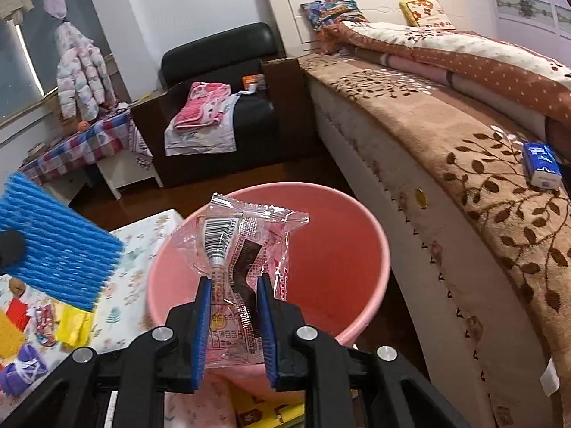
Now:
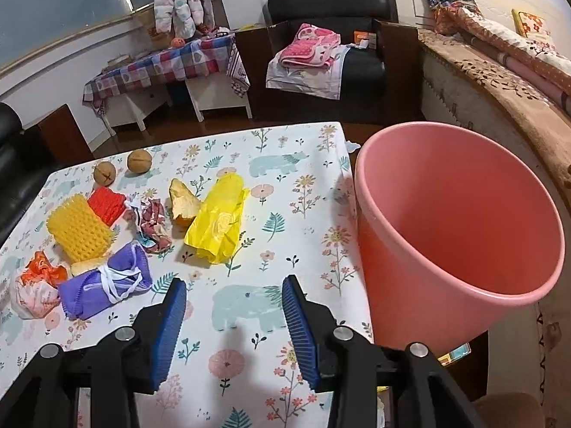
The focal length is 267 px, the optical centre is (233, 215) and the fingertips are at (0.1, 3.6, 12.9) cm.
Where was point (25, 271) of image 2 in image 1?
out of view
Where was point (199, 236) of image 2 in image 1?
[63, 334]
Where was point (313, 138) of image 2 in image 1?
[149, 232]
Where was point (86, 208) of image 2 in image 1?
[4, 318]
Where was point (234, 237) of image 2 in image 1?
[85, 331]
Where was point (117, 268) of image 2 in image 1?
[23, 360]
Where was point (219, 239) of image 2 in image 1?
[75, 334]
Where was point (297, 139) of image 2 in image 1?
[139, 235]
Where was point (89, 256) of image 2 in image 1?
[12, 353]
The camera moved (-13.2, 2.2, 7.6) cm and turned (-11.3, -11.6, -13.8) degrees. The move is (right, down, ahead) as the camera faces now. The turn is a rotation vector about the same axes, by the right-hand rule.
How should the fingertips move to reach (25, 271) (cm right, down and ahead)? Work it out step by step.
Same point in image 1: out of view, so can't triangulate
Depth by eye ≈ 20.4 cm
Right of the camera ≈ -21.1 cm
Down from the camera ≈ 5.6 cm
From the fingertips = (right, down, depth) - fingertips = (-21.1, 5.6, 20.4) - (0.1, 3.6, 12.9) = (-21.2, 2.0, 7.5) cm
Would closing now pinch that exact spot? no
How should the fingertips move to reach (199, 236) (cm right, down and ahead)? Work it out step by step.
Same point in image 1: (63, 334)
Lens distortion: too large to triangulate
Depth by eye ≈ 20.7 cm
Right of the camera = (x - centre x) * depth / focal length = (199 - 233) * 20.7 / 267 = -2.6 cm
Down from the camera = (y - centre y) * depth / focal length = (236 - 215) * 20.7 / 267 = 1.6 cm
From the fingertips = (right, down, depth) - fingertips = (-2.6, 1.6, 20.7) - (0.1, 3.6, 12.9) = (-2.7, -2.0, 7.8) cm
Would closing now pinch that exact spot? no
